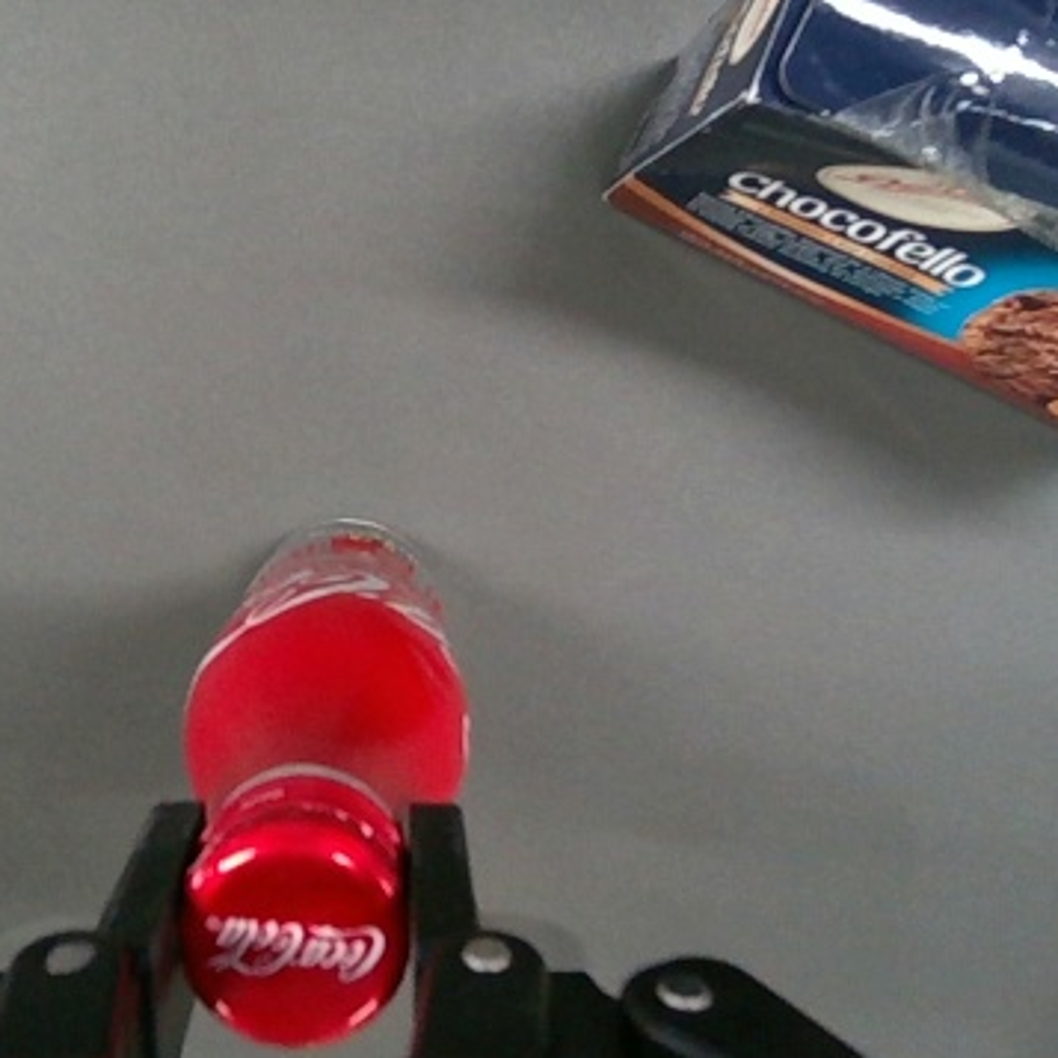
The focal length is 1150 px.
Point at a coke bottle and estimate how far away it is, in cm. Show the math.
Location: (327, 709)
Opposite edges: (190, 780), (456, 784)
Apparent size = sqrt((456 - 190)^2 + (784 - 780)^2) = 266 px
Physical size ≈ 4.6 cm
Depth = focal length * physical size / apparent size = 1150 * 4.6 / 266 = 19.9 cm
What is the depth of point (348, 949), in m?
0.131
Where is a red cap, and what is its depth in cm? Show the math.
Location: (294, 932)
Opposite edges: (294, 772), (294, 1044)
Apparent size = 1044 - 772 = 272 px
Physical size ≈ 3.1 cm
Depth = focal length * physical size / apparent size = 1150 * 3.1 / 272 = 13.1 cm
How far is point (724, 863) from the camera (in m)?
0.322
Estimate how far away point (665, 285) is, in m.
0.308
